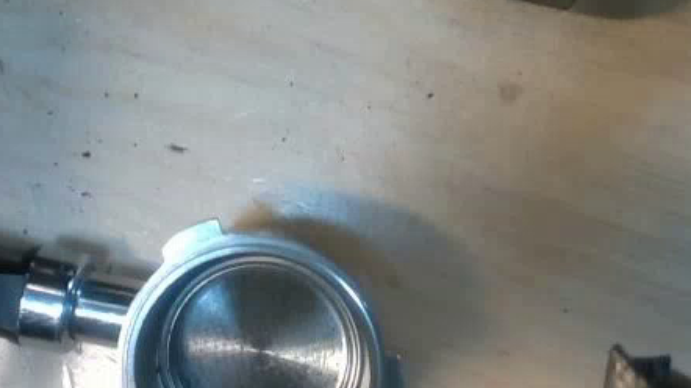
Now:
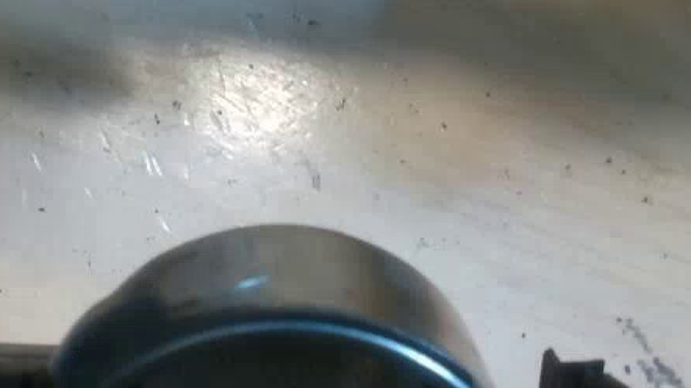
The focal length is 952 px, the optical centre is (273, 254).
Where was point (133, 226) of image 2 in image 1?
out of view
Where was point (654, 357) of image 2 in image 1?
out of view
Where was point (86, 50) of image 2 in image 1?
out of view
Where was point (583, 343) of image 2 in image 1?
out of view
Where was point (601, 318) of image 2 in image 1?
out of view
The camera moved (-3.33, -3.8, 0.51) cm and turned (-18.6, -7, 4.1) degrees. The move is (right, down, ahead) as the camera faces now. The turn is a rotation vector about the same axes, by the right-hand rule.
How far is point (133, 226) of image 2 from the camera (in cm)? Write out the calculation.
Match in image 1: out of view, so can't triangulate
Estimated depth ≈ 26.9 cm
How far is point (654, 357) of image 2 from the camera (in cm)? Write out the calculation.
Match in image 1: out of view, so can't triangulate
Estimated depth ≈ 24.5 cm
